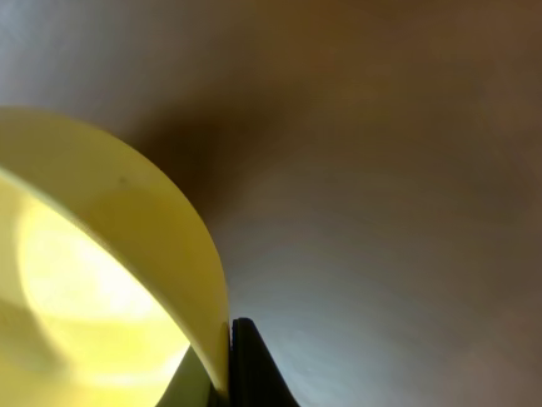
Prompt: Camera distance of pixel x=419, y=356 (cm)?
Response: Roughly 16 centimetres.

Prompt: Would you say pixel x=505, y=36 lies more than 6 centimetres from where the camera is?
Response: Yes.

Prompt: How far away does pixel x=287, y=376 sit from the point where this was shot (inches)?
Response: Roughly 7 inches.

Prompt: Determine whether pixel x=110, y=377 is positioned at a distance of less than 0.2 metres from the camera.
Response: Yes.

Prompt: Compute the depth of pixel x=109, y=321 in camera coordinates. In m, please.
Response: Roughly 0.13 metres.

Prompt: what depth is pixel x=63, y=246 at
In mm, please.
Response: Roughly 123 millimetres.

